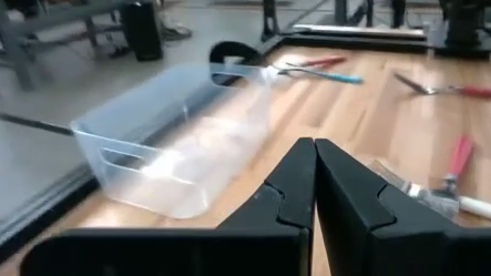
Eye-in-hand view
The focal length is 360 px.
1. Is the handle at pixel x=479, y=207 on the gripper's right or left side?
right
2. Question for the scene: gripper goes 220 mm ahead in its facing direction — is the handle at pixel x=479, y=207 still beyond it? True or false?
false
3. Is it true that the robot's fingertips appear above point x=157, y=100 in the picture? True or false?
false
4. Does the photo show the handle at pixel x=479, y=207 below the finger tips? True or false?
true
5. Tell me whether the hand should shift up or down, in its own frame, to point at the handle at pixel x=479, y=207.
down
